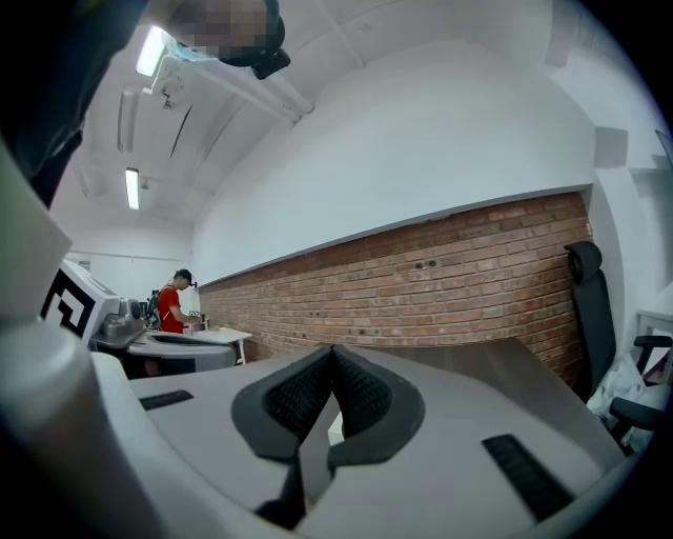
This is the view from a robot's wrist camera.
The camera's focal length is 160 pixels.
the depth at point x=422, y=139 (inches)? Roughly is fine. About 27in
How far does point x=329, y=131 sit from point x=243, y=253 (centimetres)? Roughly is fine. About 140cm
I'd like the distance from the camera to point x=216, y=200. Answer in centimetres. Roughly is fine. About 236cm
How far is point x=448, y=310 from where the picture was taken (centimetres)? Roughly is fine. About 70cm
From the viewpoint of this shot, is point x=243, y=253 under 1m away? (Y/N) N
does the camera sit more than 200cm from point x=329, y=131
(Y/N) N
